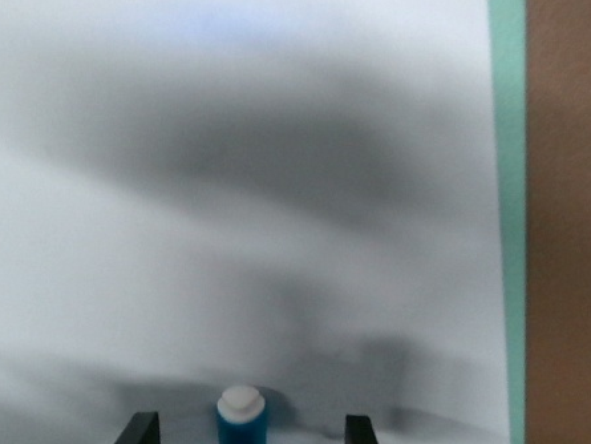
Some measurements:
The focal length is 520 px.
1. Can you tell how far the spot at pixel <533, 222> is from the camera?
The spot at pixel <533, 222> sits about 5.9 inches away.
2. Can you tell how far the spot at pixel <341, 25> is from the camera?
The spot at pixel <341, 25> sits about 5.4 inches away.
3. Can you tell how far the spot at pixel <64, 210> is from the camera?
The spot at pixel <64, 210> sits about 6.0 inches away.
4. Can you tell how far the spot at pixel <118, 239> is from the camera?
The spot at pixel <118, 239> sits about 6.1 inches away.
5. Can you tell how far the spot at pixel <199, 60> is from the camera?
The spot at pixel <199, 60> sits about 5.5 inches away.
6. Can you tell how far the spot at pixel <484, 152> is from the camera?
The spot at pixel <484, 152> sits about 5.7 inches away.
